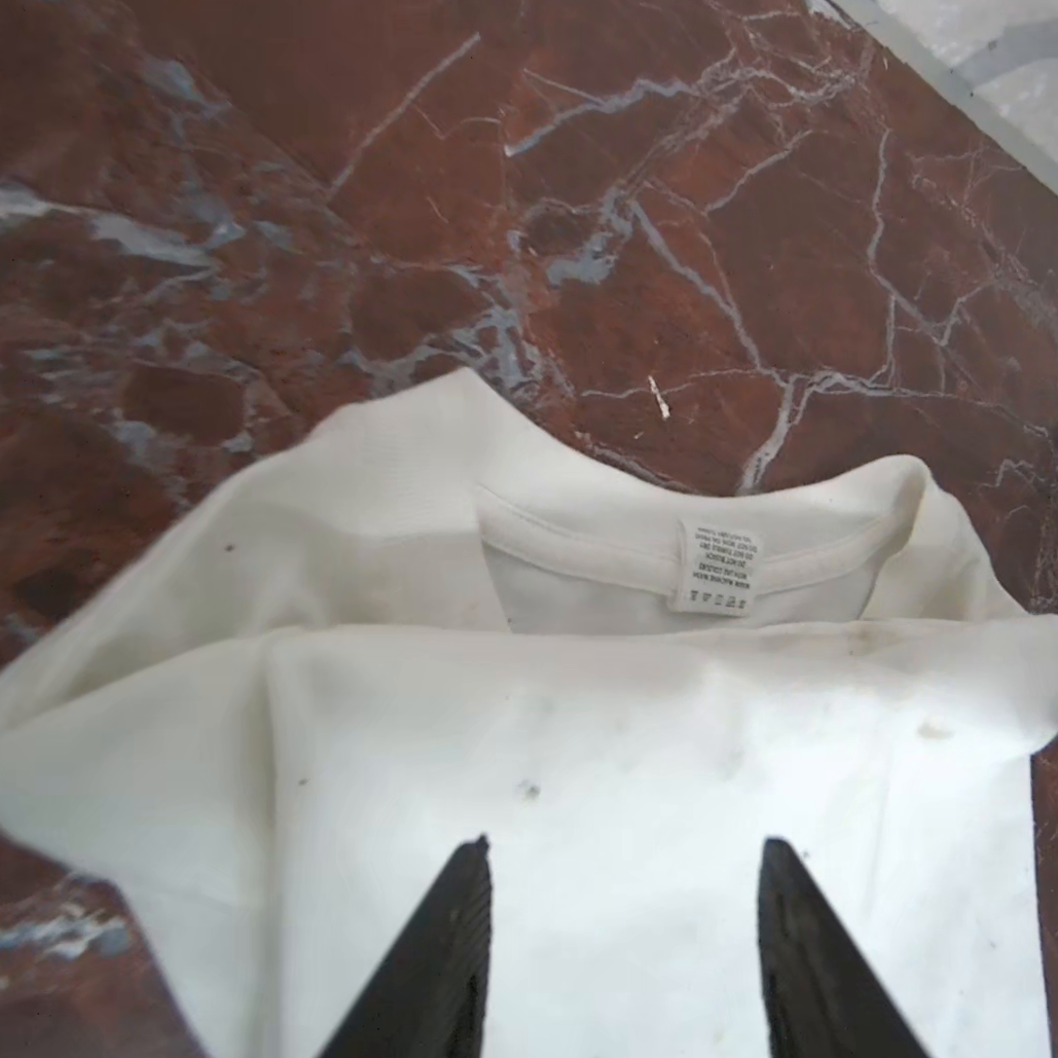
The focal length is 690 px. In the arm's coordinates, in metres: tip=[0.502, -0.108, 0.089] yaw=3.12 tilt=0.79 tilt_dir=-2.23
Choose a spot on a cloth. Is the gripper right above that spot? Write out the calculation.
Cloth: pixel (856, 710)
Spot straight below the gripper: (492, 803)
Error right in the picture ≈ 0.083 m
Error up in the picture ≈ 0.012 m
Picture right, in the arm's axes = (cos(yaw), sin(yaw)) = (cos(3.12), sin(3.12)) = (-1.000, 0.022)
Picture up, in the arm's axes = (-sin(yaw), cos(yaw)) = (-0.022, -1.000)
Move = error right × picture right + error up × picture up = 0.083 × (-1.000, 0.022) + 0.012 × (-0.022, -1.000) = (-0.083, -0.010) m
New position = tip + move = (0.502, -0.108) + (-0.083, -0.010) = (0.419, -0.118) m
Length of the move = √((-0.083)² + (-0.010)²) = 0.084 m
Lined up (within 0.02 m)? 0.084 ≥ 0.02, so no
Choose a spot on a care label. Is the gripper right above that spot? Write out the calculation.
Care label: pixel (720, 552)
Spot straight below the gripper: (492, 803)
Error right in the picture ≈ 0.075 m
Error up in the picture ≈ 0.048 m
Picture right, in the arm's axes = (cos(yaw), sin(yaw)) = (cos(3.12), sin(3.12)) = (-1.000, 0.022)
Picture up, in the arm's axes = (-sin(yaw), cos(yaw)) = (-0.022, -1.000)
Move = error right × picture right + error up × picture up = 0.075 × (-1.000, 0.022) + 0.048 × (-0.022, -1.000) = (-0.076, -0.046) m
New position = tip + move = (0.502, -0.108) + (-0.076, -0.046) = (0.426, -0.154) m
Length of the move = √((-0.076)² + (-0.046)²) = 0.089 m
Lined up (within 0.02 m)? 0.089 ≥ 0.02, so no
